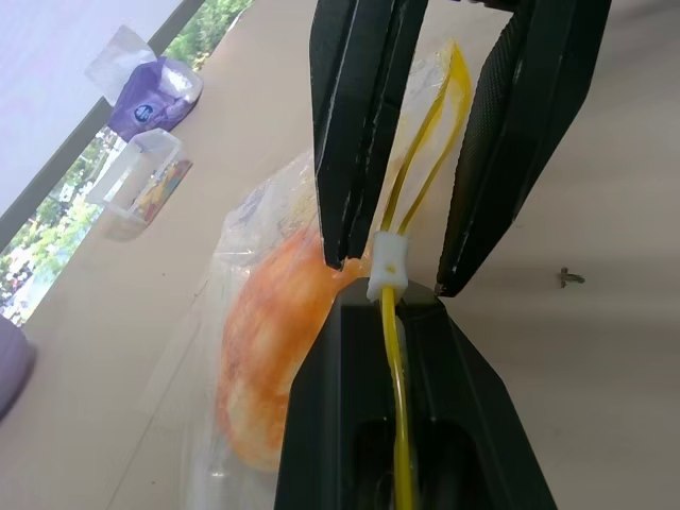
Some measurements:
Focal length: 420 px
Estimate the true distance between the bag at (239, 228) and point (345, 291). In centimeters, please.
18 cm
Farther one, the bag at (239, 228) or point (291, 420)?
the bag at (239, 228)
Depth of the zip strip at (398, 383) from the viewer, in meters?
0.06 m
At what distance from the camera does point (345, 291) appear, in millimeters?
83 mm
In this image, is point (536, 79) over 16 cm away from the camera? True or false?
false
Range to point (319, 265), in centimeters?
13 cm
